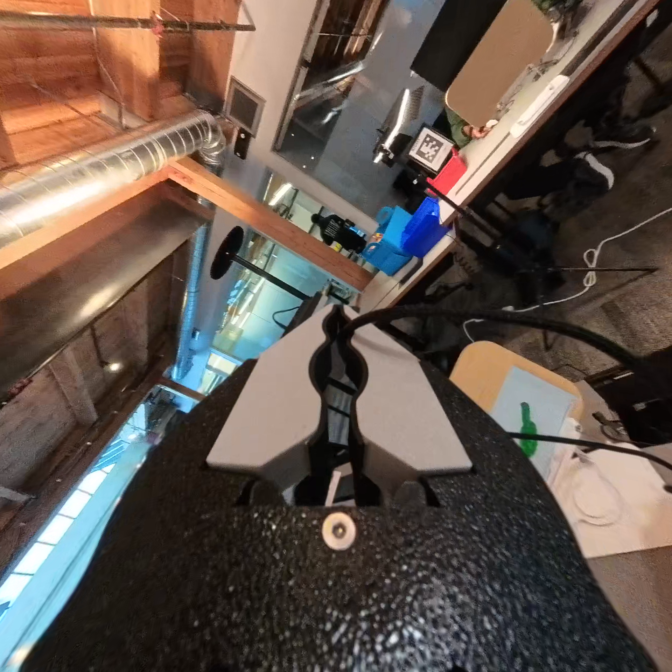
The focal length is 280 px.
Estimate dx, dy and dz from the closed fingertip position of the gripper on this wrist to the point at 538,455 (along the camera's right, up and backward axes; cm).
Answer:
(35.5, -22.6, -34.3)

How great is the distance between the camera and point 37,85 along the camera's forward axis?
6.046 feet

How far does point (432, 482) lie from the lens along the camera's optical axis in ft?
0.201

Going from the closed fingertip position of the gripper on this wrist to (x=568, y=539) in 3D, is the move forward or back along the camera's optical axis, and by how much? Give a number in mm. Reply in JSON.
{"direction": "back", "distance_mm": 100}

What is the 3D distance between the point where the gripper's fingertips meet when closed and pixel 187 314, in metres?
5.265

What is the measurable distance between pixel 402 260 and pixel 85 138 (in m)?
2.584

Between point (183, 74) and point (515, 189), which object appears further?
point (183, 74)

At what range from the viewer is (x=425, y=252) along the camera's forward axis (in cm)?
184.5

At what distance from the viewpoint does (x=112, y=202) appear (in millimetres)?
2139

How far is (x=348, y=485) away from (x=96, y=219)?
2595 mm

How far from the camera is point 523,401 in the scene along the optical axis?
512 mm

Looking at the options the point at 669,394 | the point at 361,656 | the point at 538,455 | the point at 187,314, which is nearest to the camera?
the point at 361,656

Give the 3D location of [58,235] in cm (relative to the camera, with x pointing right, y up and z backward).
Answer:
(-181.8, 66.1, -184.5)

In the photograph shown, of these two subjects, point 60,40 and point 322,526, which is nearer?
point 322,526

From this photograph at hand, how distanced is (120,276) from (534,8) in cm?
259.7

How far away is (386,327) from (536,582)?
262.7 centimetres

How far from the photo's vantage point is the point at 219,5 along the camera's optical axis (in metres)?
2.632

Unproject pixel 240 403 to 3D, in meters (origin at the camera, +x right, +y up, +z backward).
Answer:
(-0.027, -0.019, -0.080)

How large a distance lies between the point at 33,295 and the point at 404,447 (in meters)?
2.586

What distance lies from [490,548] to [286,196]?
4844 millimetres

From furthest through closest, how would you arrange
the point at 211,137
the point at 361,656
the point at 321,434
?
the point at 211,137 > the point at 321,434 > the point at 361,656

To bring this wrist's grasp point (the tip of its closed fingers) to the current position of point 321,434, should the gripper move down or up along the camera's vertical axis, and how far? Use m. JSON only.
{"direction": "down", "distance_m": 0.041}

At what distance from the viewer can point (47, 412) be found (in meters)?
3.859

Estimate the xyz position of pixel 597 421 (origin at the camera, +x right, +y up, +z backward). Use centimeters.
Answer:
(57.1, -18.8, -61.6)

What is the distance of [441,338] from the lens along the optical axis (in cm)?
260.2

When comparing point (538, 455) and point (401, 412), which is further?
point (538, 455)

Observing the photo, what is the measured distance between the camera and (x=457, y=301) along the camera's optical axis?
2.679 meters
